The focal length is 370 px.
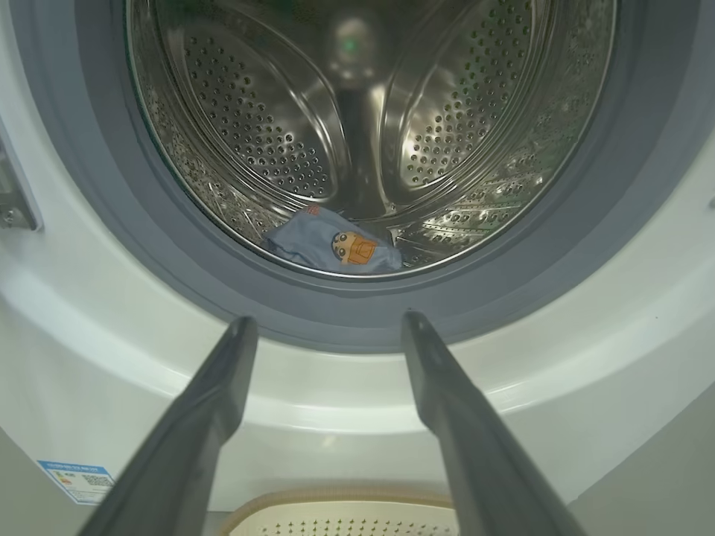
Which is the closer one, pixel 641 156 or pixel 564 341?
pixel 641 156

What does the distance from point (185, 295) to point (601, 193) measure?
0.253 meters

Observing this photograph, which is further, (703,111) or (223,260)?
(223,260)

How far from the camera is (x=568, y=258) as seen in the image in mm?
221

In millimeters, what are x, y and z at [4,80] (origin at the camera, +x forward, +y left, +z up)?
(140, 154, 82)

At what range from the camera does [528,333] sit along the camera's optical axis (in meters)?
0.260

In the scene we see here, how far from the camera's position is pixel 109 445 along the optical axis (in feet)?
0.961

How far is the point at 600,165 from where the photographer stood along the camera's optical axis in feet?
0.690

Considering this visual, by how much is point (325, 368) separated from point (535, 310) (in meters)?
0.153

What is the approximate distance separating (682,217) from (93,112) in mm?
313

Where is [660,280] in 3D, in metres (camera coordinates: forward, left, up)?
(0.232, -0.192, -0.008)

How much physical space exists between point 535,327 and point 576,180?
0.332 feet

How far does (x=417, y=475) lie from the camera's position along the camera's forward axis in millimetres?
344

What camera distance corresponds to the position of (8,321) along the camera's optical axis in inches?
7.95

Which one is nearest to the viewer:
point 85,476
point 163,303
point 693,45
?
point 693,45

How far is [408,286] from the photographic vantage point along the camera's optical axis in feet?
0.916

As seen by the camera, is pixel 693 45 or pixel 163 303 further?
pixel 163 303

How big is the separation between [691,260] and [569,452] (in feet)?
0.678

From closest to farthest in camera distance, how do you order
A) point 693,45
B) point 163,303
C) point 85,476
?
point 693,45, point 163,303, point 85,476

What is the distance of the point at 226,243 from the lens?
9.76 inches

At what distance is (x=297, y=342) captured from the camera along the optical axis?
25.2 cm

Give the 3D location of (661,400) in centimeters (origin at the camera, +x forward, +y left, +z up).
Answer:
(29.0, -24.1, -10.5)

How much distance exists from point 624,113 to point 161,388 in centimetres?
33.6
